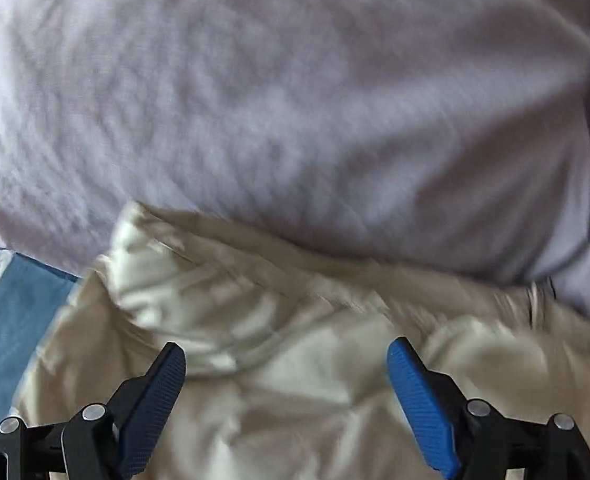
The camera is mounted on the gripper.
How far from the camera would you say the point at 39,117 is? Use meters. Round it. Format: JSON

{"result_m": 0.15}

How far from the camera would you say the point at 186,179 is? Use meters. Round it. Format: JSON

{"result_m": 0.17}

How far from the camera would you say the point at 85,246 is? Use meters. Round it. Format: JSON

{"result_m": 0.22}

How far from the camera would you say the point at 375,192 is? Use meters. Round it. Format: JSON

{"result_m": 0.16}

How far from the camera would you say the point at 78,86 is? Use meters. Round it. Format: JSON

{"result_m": 0.14}

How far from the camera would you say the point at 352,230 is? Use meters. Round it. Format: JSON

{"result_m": 0.17}

